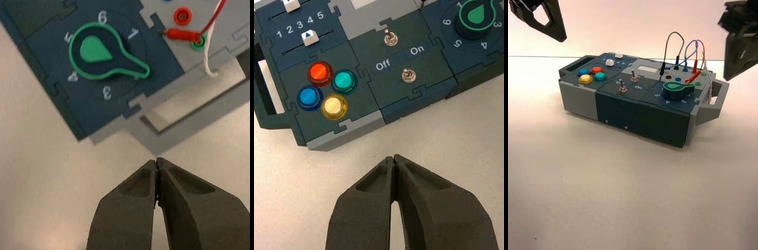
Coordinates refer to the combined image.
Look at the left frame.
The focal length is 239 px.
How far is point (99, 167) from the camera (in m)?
0.30
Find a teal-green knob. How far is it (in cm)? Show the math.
Location: (99, 52)
Opposite edges: (108, 25), (109, 75)
Size in pixels = √((109 - 108)² + (75 - 25)²) = 50 px
Actual size ≈ 3.7 cm
Distance from the camera = focal length · actual size / size in pixels = 239 · 3.7 / 50 = 17.7 cm
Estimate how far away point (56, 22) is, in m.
0.20
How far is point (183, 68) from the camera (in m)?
0.19
